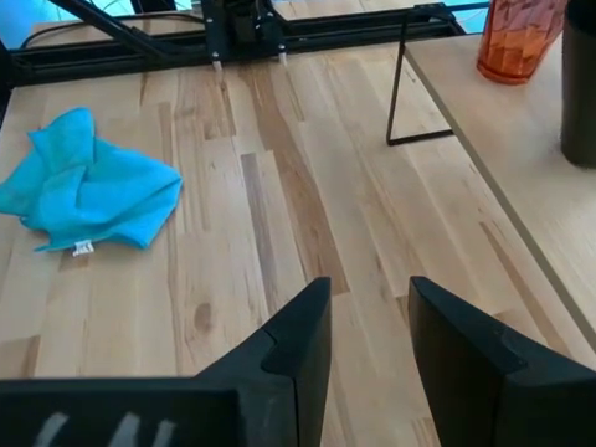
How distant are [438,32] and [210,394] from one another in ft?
2.685

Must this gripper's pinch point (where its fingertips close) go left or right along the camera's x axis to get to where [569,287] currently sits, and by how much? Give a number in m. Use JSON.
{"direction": "right", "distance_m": 0.167}

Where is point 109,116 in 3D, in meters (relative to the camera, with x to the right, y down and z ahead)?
(-0.272, -0.157, 0.618)

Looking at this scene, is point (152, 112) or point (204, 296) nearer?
point (204, 296)

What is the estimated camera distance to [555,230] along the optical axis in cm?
29.1

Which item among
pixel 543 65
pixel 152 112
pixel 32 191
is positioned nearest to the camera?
pixel 543 65

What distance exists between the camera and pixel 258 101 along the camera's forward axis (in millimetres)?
629

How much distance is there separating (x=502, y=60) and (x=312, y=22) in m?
0.433

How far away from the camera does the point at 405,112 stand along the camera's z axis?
60.3 centimetres

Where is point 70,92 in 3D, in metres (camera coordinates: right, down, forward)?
(-0.347, -0.201, 0.655)

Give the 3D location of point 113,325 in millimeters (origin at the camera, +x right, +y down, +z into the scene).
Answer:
(-183, 103, 422)

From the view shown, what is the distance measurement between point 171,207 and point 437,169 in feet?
1.131

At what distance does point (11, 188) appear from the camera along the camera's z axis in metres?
0.529

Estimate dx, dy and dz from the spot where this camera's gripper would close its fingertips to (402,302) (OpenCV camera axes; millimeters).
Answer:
(91, 65, 314)

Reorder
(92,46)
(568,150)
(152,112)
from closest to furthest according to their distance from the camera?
1. (568,150)
2. (152,112)
3. (92,46)

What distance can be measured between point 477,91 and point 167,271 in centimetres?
37.9

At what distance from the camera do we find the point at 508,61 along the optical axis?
38.6 centimetres

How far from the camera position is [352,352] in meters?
0.394

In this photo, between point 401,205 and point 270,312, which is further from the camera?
point 401,205

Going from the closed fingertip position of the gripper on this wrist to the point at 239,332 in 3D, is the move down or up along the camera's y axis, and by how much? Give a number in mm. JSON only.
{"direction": "down", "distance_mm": 90}

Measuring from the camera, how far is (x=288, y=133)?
58.5cm

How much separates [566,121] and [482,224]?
190mm

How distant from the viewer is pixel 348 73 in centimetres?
66.5

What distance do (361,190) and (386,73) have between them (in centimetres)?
26.2

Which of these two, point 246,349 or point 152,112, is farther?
point 152,112

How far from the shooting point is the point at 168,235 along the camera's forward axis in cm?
48.6

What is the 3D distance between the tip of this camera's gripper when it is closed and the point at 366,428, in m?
0.298
